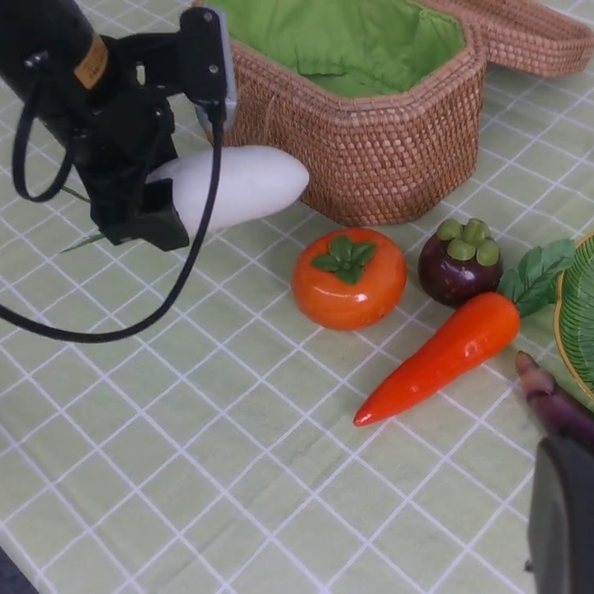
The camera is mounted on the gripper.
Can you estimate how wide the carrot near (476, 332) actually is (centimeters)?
Approximately 3.9 centimeters.
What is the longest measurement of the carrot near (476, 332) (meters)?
Approximately 0.202 meters.
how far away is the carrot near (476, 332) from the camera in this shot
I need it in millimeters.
Approximately 526 millimeters.
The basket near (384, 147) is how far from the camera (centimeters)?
Approximately 57.7 centimeters.
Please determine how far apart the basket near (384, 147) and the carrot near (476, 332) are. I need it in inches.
Approximately 6.4 inches.
